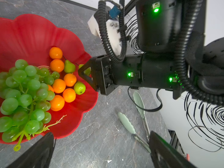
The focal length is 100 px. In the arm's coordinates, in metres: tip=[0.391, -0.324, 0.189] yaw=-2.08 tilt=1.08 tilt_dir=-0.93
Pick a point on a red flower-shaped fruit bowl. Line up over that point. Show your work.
Red flower-shaped fruit bowl: at (3, 37)
Spot straight below the gripper: (57, 136)
Offset right in the image ≈ -0.126 m
Offset up in the image ≈ 0.160 m
Image right, in the arm's axes = (cos(yaw), sin(yaw)) = (cos(-2.08), sin(-2.08)) = (-0.487, -0.873)
Image up, in the arm's axes = (-sin(yaw), cos(yaw)) = (0.873, -0.487)
Move = offset right · image right + offset up · image up = -0.126 · (-0.487, -0.873) + 0.160 · (0.873, -0.487) = (0.201, 0.032) m
Goal = tip + move = (0.391, -0.324) + (0.201, 0.032) = (0.592, -0.292) m
Length of the move = √(0.201² + 0.032²) = 0.204 m
Lined up already (within 0.02 m)? 0.204 ≥ 0.02, so no
